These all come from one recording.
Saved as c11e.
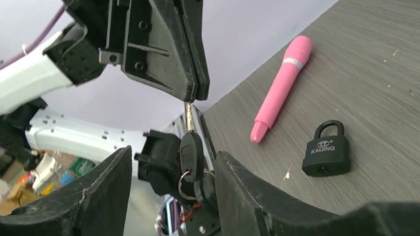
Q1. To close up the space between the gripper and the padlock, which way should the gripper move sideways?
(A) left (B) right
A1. B

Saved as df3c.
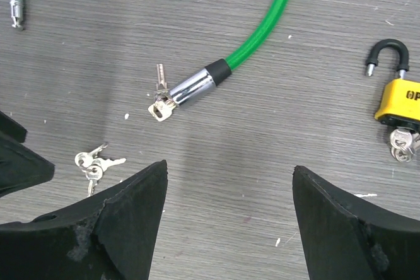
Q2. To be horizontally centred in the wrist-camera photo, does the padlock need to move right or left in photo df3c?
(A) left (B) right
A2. A

